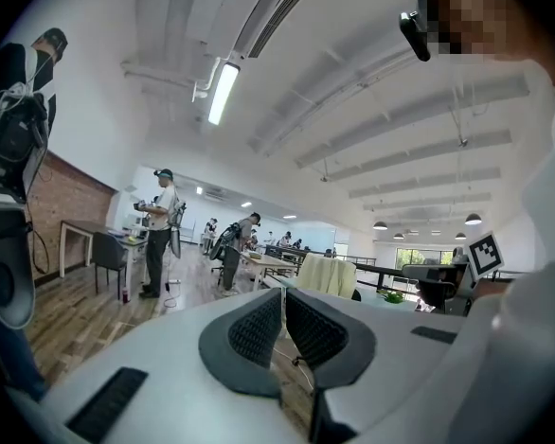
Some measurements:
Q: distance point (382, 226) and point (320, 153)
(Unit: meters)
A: about 3.476 meters
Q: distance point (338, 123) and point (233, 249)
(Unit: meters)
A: about 3.349 meters
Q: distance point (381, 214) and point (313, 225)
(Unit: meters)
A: about 3.704 meters
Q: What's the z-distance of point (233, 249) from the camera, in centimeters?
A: about 253.3 centimeters
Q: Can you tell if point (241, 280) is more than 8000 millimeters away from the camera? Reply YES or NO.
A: NO
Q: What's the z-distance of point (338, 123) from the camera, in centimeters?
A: about 254.2 centimeters
